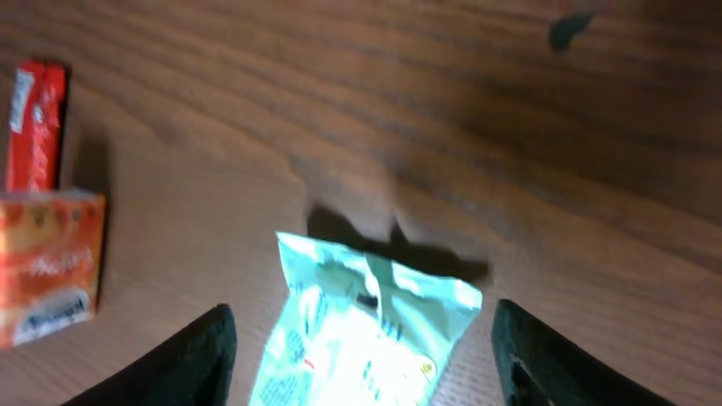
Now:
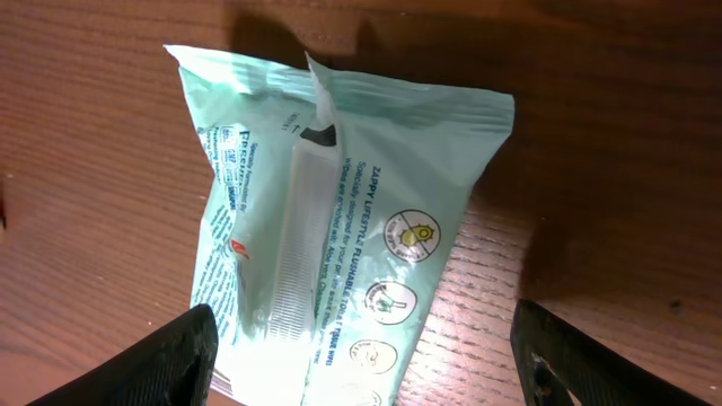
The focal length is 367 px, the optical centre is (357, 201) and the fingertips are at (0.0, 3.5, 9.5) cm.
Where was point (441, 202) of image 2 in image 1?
[437, 350]
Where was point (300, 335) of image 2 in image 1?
out of view
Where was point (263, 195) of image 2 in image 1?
[330, 334]
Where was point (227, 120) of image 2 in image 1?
[309, 281]
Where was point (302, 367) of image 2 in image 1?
out of view
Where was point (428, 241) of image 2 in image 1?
[428, 373]
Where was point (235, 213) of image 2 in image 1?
[308, 341]
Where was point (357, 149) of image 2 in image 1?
[390, 311]
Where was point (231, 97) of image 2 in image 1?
[312, 265]
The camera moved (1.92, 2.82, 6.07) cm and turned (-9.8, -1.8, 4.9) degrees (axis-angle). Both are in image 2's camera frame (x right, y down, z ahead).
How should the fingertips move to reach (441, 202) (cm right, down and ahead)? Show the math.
In image 1: (437, 350)
Lens distortion: small
With the camera's turn undone = (437, 350) rotated by (9.8, 1.8, -4.9) degrees = (454, 275)
Shift in y = 275 − 202 = 73 px
Pixels from centre = 275 − 201 = 74 px
Depth = (focal length × move down − pixels from centre × move ahead) / shift = (367 × 2.82 − 74 × 6.07) / 73 = (1034.94 − 449.18) / 73 = 585.76 / 73 = 8.0 cm
Right of the camera = (x − centre x) × depth / focal length = (441 − 357) × 8.0 / 367 = 1.8 cm
Down from the camera = (y − centre y) × depth / focal length = (202 − 201) × 8.0 / 367 = 0.0 cm
From the fingertips = (right, down, depth) − fingertips = (1.8, 0.0, 8.0) − (0.0, 3.5, 9.5) = (1.8, -3.5, -1.5) cm
Between the fingers? no
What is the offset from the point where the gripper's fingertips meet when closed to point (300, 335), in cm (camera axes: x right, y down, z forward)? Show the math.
In image 1: out of view, so can't triangulate
Depth ≈ 9.4 cm
Right of the camera = (x − centre x) × depth / focal length = (300 − 357) × 9.4 / 367 = -1.5 cm
Down from the camera = (y − centre y) × depth / focal length = (335 − 201) × 9.4 / 367 = 3.4 cm
From the fingertips = (right, down, depth) − fingertips = (-1.5, 3.4, 9.4) − (0.0, 3.5, 9.5) = (-1.5, -0.1, -0.1) cm
Between the fingers? yes
